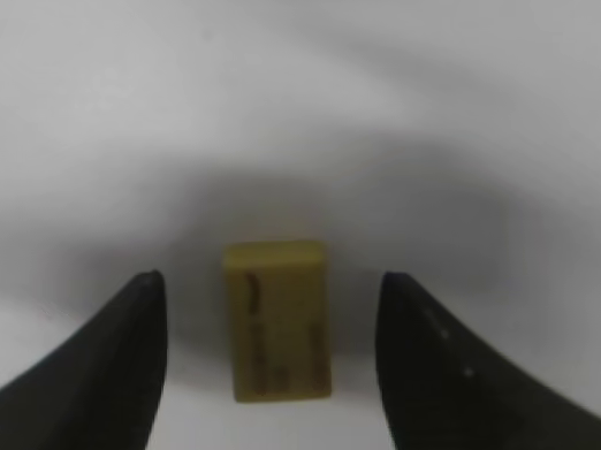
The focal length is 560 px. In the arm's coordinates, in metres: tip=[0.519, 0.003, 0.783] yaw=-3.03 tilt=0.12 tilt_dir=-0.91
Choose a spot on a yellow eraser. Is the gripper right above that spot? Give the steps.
Yellow eraser: at (276, 321)
Spot straight below the gripper: (268, 313)
Gap right in the picture ≈ 0.002 m
Gap up in the picture ≈ 0.000 m
Picture right, in the arm's axes = (cos(yaw), sin(yaw)) = (cos(-3.03), sin(-3.03)) = (-0.994, -0.111)
Picture up, in the arm's axes = (-sin(yaw), cos(yaw)) = (0.111, -0.994)
Move = gap right · picture right + gap up · picture up = 0.002 · (-0.994, -0.111) + 0.000 · (0.111, -0.994) = (-0.002, 0.000) m
Target = tip + move = (0.519, 0.003) + (-0.002, 0.000) = (0.517, 0.003) m
Length of the move = √((-0.002)² + 0.000²) = 0.002 m
Lined up (within 0.02 m)? 0.002 < 0.02, so yes
